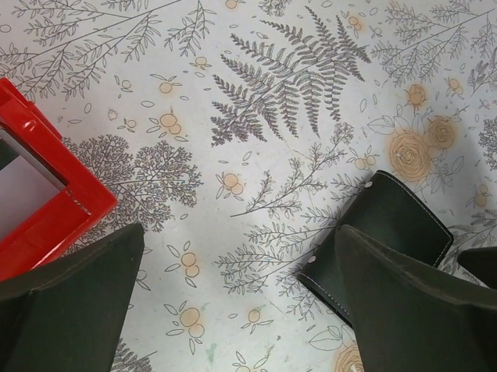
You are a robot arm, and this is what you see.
Prompt: From the jaws, how far left or right is the card holder at <387, 212>?
Response: right by 4.1 inches

Prompt: Going 1.5 inches along the direction the fingers point: short of the card holder at <387, 212> still? Answer yes or no.
Response: yes

